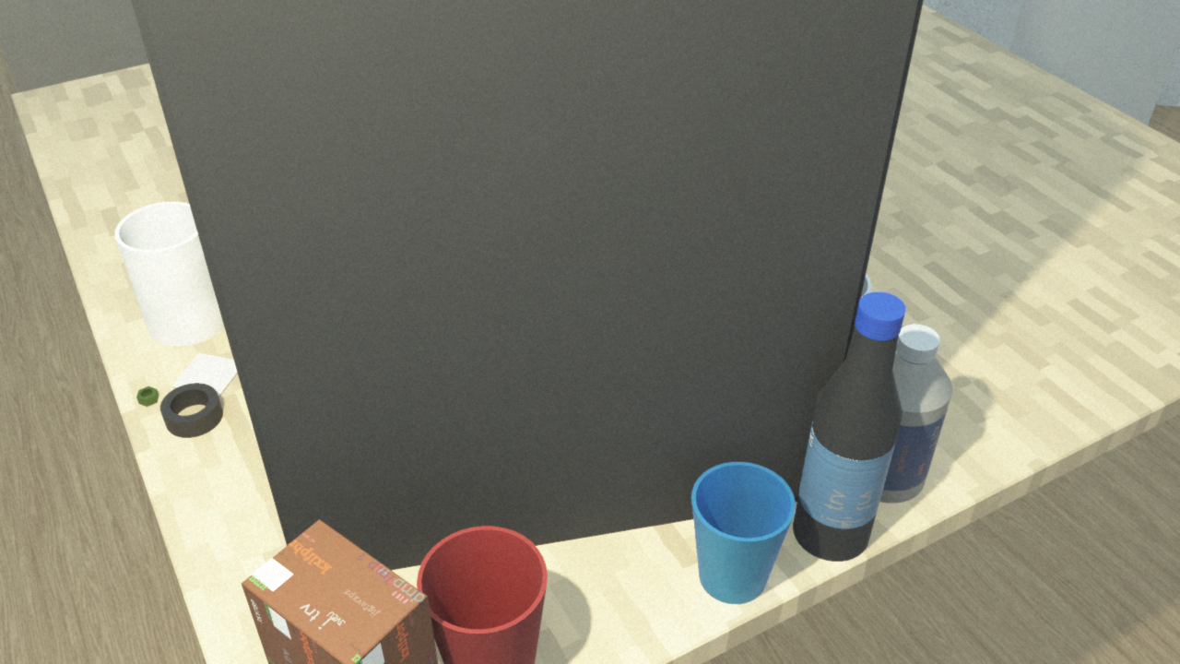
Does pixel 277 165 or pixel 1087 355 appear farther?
pixel 1087 355

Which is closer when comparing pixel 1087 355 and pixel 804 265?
pixel 804 265

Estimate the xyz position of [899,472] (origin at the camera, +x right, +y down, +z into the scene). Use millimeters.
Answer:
(244, 111, 867)

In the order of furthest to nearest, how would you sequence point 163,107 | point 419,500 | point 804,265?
1. point 419,500
2. point 804,265
3. point 163,107

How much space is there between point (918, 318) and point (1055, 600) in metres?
1.036

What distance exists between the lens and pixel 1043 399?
98.2 centimetres

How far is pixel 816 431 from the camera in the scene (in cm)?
78.5

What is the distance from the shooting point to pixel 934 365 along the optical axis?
2.706 feet

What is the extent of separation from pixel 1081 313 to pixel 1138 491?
1.157 m

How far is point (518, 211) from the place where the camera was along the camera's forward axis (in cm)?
65.1

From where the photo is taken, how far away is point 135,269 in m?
0.980

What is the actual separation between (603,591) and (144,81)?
986mm

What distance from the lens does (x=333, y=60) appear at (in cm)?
56.6

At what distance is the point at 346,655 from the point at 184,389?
17.01 inches

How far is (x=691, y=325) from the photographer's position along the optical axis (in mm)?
740

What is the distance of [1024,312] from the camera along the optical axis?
1074 mm

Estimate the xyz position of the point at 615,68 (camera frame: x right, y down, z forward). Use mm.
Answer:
(14, -145, 603)

